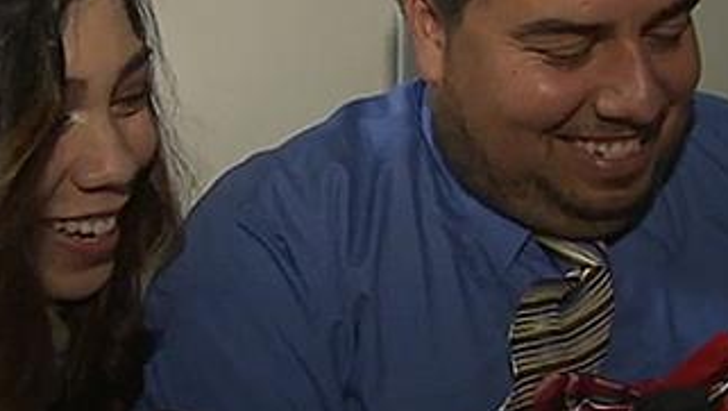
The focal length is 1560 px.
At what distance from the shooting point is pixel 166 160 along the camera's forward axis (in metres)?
0.92

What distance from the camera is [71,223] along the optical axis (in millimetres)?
852

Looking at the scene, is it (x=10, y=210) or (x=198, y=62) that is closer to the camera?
(x=10, y=210)

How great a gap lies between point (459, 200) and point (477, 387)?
0.11 meters

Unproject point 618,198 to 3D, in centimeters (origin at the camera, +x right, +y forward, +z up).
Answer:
(14, 85, 0)

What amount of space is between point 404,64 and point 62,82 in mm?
230

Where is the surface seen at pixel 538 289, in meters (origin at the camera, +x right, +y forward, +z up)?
(0.09, 0.84, -0.05)

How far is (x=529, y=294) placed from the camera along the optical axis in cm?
84

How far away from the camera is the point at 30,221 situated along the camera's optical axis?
83 cm

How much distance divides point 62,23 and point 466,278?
25 cm

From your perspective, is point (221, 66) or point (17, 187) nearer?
point (17, 187)

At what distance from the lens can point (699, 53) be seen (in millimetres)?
867

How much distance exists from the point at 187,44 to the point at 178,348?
196mm

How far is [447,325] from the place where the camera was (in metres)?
0.85

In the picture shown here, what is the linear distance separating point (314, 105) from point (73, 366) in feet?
0.70

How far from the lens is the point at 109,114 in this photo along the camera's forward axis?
0.83 m

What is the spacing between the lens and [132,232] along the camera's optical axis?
901 mm

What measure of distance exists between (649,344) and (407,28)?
0.23 metres

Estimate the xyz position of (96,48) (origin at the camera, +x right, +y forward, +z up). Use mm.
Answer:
(-140, 815, 82)

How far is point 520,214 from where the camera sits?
851 mm
